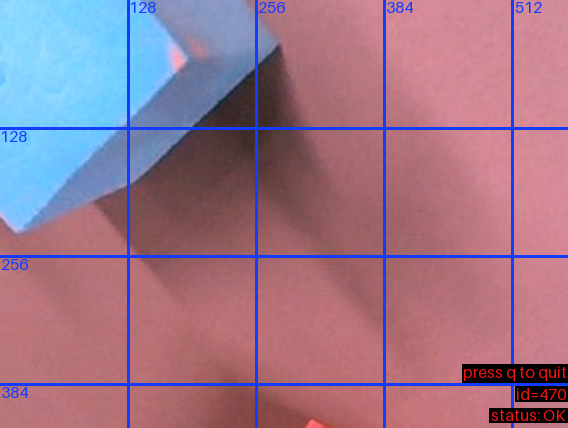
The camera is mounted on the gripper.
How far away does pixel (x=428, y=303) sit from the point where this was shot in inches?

9.0 in

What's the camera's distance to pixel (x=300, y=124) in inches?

9.0 in

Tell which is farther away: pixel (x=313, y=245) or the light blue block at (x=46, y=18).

pixel (x=313, y=245)

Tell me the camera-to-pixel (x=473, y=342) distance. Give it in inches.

9.0 in

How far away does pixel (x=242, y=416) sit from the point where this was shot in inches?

10.1 in

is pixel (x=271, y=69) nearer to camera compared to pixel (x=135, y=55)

nope

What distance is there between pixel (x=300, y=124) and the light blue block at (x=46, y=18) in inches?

2.9 in

